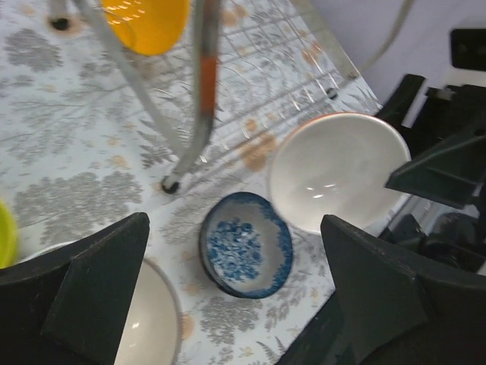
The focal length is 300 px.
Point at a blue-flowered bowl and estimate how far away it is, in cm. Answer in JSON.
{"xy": [245, 241], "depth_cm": 37.8}
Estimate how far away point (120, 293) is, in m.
0.12
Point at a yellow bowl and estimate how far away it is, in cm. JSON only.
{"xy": [149, 26], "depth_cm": 36.3}
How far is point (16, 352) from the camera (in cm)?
6.5
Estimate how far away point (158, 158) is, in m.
0.39
